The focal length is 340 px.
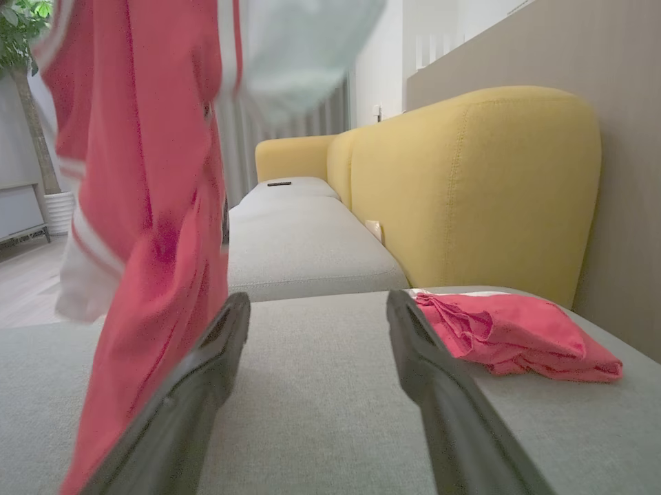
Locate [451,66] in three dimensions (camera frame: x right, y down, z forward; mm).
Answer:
(433, -652, 1282)

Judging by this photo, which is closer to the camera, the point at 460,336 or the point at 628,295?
the point at 460,336

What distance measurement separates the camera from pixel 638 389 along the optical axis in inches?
11.72

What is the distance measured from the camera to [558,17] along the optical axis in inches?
29.06

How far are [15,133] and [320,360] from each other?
3851 mm

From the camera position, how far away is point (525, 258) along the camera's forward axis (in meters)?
0.65

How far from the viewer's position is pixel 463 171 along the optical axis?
612mm

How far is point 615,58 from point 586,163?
7.48 inches

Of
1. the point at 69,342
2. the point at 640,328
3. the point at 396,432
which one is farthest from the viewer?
the point at 640,328

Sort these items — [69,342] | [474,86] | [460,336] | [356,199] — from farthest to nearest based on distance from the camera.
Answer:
1. [356,199]
2. [474,86]
3. [69,342]
4. [460,336]

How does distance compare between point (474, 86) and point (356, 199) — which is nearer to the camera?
point (474, 86)

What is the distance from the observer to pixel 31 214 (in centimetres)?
250.6

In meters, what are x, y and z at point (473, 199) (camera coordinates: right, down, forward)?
(0.251, -0.083, 0.616)

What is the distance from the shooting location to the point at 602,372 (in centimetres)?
30.4

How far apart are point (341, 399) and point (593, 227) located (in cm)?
65.1

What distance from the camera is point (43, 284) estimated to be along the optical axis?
171.6 centimetres

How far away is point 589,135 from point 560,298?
30.9cm

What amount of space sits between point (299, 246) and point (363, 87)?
2.45 metres

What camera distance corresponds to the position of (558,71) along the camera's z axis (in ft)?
2.46

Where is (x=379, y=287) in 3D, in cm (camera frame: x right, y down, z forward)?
(10.3, 8.4, 71.3)

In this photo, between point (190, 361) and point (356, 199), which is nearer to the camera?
point (190, 361)

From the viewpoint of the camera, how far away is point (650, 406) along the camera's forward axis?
0.28 meters

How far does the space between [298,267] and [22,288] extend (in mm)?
1844
